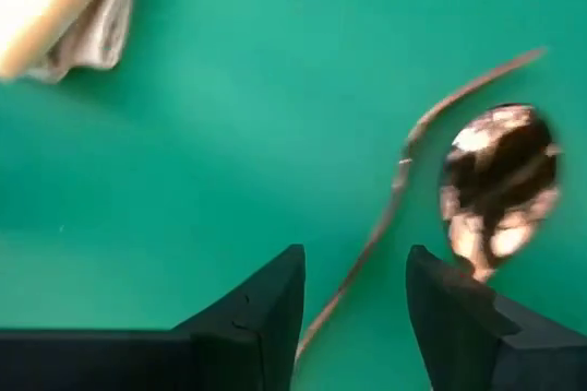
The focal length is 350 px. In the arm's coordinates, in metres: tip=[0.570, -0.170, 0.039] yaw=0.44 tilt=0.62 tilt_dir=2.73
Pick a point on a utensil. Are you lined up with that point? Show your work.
Utensil: at (381, 221)
Going straight down, the gripper lands at: (384, 250)
Error right in the image ≈ -0.001 m
Error up in the image ≈ 0.012 m
Image right, in the arm's axes = (cos(yaw), sin(yaw)) = (cos(0.44), sin(0.44)) = (0.905, 0.426)
Image up, in the arm's axes = (-sin(yaw), cos(yaw)) = (-0.426, 0.905)
Move = error right · image right + error up · image up = -0.001 · (0.905, 0.426) + 0.012 · (-0.426, 0.905) = (-0.006, 0.010) m
Goal = tip + move = (0.570, -0.170) + (-0.006, 0.010) = (0.564, -0.160) m
Distance to move = √((-0.006)² + 0.010²) = 0.012 m
Lined up (within 0.02 m)? 0.012 < 0.02, so yes
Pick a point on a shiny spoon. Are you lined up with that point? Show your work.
Shiny spoon: at (501, 184)
Going straight down, the gripper lands at: (384, 250)
Error right in the image ≈ 0.042 m
Error up in the image ≈ 0.023 m
Image right, in the arm's axes = (cos(yaw), sin(yaw)) = (cos(0.44), sin(0.44)) = (0.905, 0.426)
Image up, in the arm's axes = (-sin(yaw), cos(yaw)) = (-0.426, 0.905)
Move = error right · image right + error up · image up = 0.042 · (0.905, 0.426) + 0.023 · (-0.426, 0.905) = (0.028, 0.039) m
Goal = tip + move = (0.570, -0.170) + (0.028, 0.039) = (0.598, -0.131) m
Distance to move = √(0.028² + 0.039²) = 0.048 m
Lined up (within 0.02 m)? 0.048 ≥ 0.02, so no
